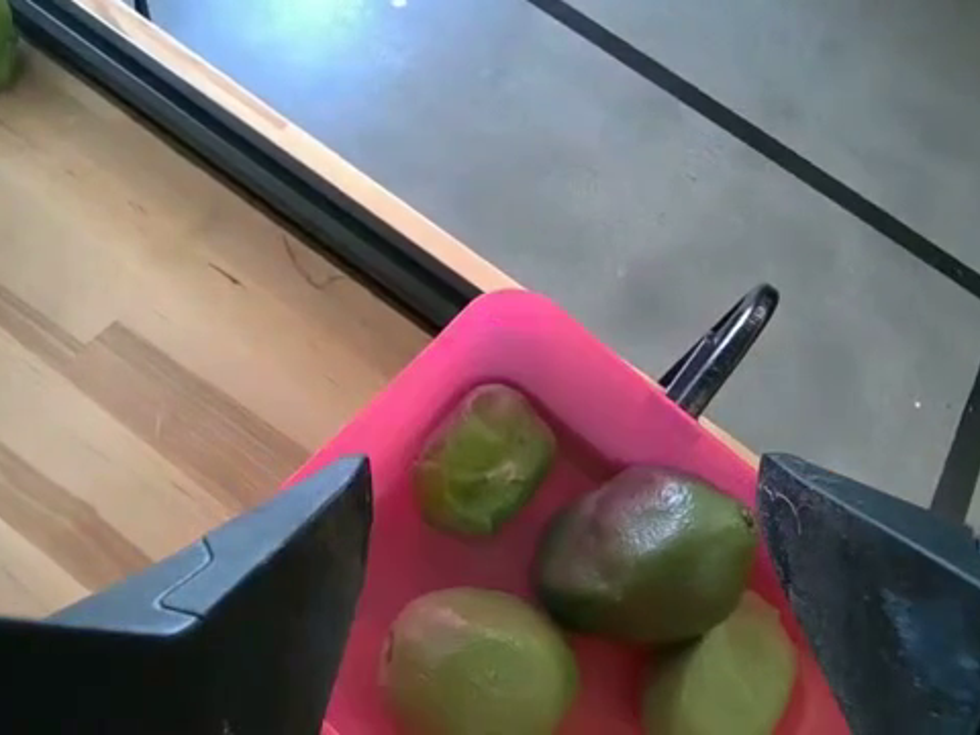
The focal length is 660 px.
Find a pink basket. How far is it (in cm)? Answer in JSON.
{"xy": [513, 344], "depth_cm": 20.8}
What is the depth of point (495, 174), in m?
1.42
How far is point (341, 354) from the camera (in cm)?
25.5
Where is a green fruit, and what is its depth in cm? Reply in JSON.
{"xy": [476, 672], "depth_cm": 17.8}
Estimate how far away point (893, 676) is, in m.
0.07
